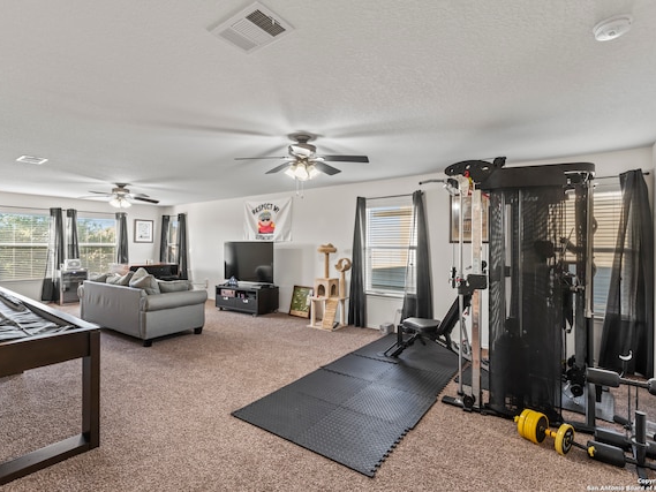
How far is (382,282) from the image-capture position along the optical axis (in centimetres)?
573

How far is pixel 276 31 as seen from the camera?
1758 millimetres

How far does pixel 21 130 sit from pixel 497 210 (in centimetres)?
425

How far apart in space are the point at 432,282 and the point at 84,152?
15.5 feet

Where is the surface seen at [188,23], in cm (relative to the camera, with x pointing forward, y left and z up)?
(168, 67, 107)

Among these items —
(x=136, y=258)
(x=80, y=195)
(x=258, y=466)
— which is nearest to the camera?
(x=258, y=466)

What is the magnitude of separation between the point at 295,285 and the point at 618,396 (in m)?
4.75

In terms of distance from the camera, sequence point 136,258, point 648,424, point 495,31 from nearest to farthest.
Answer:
1. point 495,31
2. point 648,424
3. point 136,258

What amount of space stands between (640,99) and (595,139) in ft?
3.38

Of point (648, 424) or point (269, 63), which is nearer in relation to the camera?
point (269, 63)

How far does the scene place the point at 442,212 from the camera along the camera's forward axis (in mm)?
5102

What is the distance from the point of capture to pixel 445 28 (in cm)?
174

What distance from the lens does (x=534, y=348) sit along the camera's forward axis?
2.78 meters

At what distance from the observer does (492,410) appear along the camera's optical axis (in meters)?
2.87

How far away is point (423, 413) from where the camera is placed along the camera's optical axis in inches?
112

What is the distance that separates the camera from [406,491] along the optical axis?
1963 millimetres

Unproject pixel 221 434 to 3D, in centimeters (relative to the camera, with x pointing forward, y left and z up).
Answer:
(245, 75, -133)

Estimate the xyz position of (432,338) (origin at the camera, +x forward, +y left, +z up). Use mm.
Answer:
(3902, -1147, -1013)

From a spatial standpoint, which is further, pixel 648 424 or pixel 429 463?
pixel 648 424

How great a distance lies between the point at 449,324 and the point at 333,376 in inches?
53.2

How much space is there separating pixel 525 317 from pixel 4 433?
3.89m

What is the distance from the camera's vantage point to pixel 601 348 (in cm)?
383

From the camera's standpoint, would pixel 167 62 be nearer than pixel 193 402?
Yes
